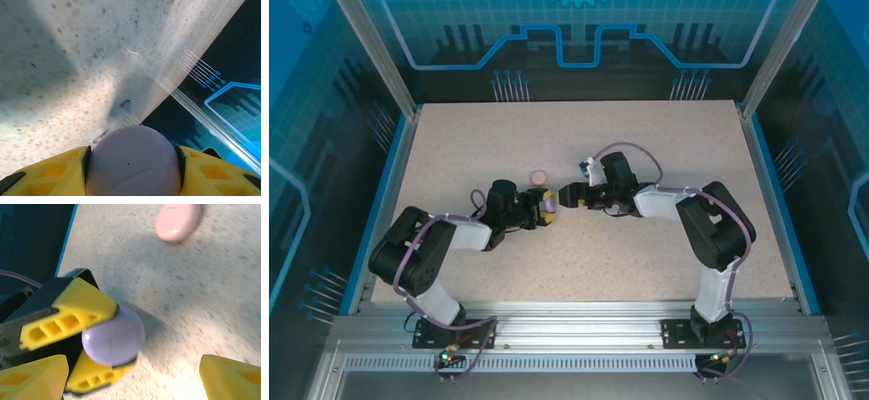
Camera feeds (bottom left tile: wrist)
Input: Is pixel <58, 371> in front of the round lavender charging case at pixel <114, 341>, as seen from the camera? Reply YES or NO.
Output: YES.
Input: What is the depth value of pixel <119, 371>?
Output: Approximately 138 millimeters.
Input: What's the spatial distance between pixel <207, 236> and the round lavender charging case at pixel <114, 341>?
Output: Around 127 millimeters, point to point.
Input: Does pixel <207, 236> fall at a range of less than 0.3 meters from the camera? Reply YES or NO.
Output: YES.
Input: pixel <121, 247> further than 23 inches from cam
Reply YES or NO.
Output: NO.
